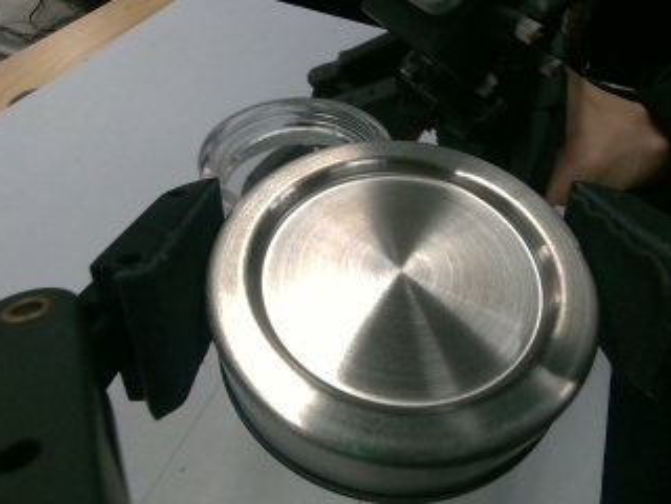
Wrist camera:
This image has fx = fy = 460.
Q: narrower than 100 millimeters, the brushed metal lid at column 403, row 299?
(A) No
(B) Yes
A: (B)
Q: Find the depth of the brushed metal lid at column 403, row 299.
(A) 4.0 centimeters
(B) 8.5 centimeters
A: (B)
